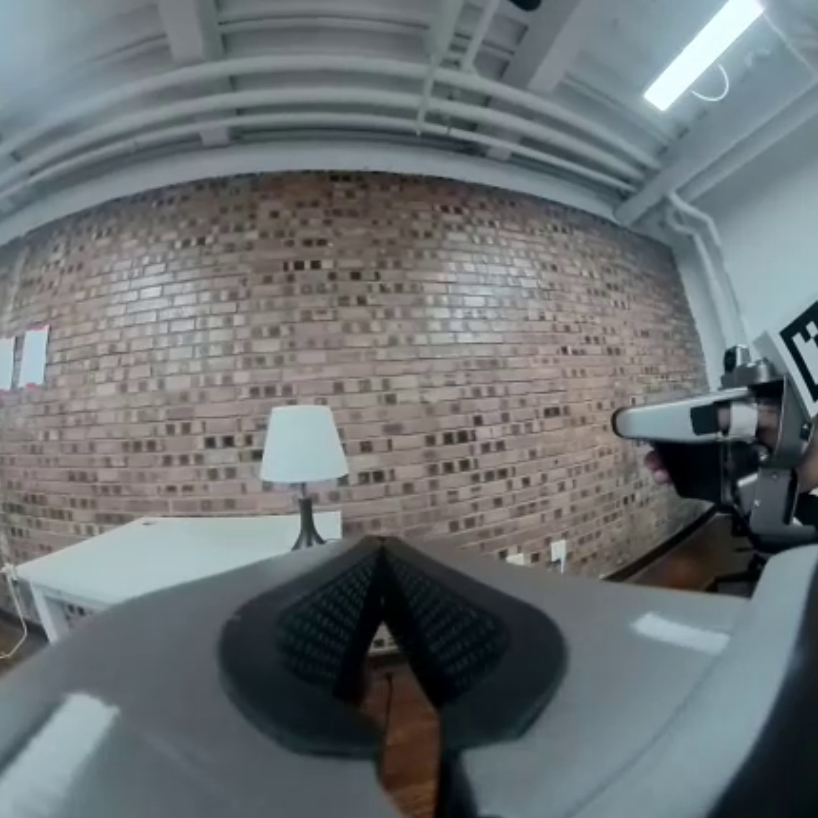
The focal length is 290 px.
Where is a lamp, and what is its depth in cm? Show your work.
Pixel: (305, 449)
Endpoints: (273, 483), (344, 462)
Size in the image = sqrt((344 - 273)^2 + (483 - 462)^2) = 74 px
True size ≈ 16.7 cm
Depth = focal length * true size / size in the image = 290 * 16.7 / 74 = 65.4 cm
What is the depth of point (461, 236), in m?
1.30
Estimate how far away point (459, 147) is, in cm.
141.1
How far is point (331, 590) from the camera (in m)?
0.07
